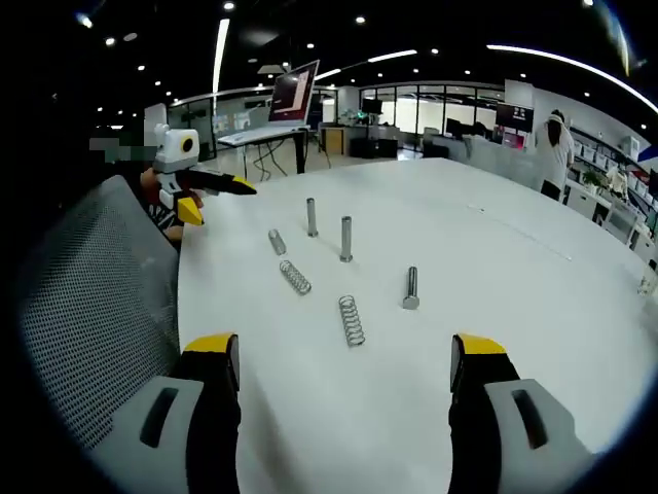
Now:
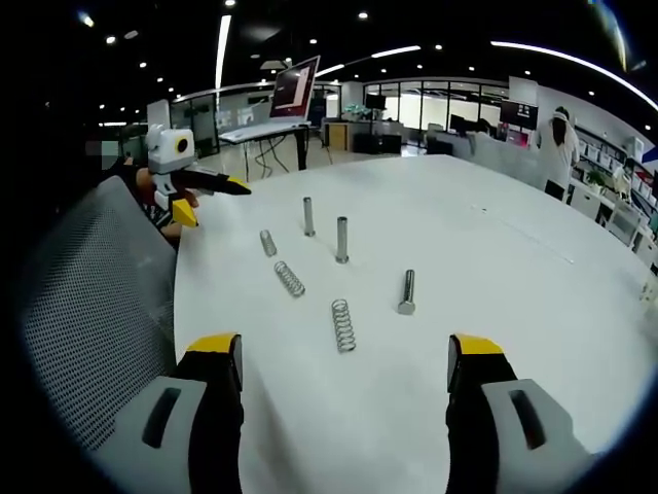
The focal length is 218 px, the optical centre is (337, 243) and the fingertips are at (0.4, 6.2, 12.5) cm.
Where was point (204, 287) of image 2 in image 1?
[207, 286]
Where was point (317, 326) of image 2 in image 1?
[322, 323]
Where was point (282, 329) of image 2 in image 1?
[289, 326]
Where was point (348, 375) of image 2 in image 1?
[351, 373]
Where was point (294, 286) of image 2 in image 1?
[300, 284]
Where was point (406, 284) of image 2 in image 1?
[410, 281]
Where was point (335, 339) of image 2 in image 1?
[344, 333]
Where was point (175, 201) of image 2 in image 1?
[180, 199]
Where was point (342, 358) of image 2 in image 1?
[348, 354]
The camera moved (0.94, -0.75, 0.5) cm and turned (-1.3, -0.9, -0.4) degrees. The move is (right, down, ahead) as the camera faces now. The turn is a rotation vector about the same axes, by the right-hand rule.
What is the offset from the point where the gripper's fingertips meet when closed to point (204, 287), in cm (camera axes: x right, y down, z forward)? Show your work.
In image 1: (207, 286)
Lens distortion: too large to triangulate
Depth by eye ≈ 23.5 cm
Right of the camera ≈ -16.9 cm
Down from the camera ≈ 5.6 cm
Offset = (right, down, depth) - fingertips = (-16.9, 5.6, 23.5) - (0.4, 6.2, 12.5) = (-17.3, -0.6, 11.0) cm
Between the fingers? no
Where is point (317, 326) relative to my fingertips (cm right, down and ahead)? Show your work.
In image 1: (322, 323)
Lens distortion: too large to triangulate
Depth by eye ≈ 19.4 cm
Right of the camera ≈ -1.9 cm
Down from the camera ≈ 7.8 cm
Offset = (right, down, depth) - fingertips = (-1.9, 7.8, 19.4) - (0.4, 6.2, 12.5) = (-2.3, 1.6, 6.9) cm
Between the fingers? no
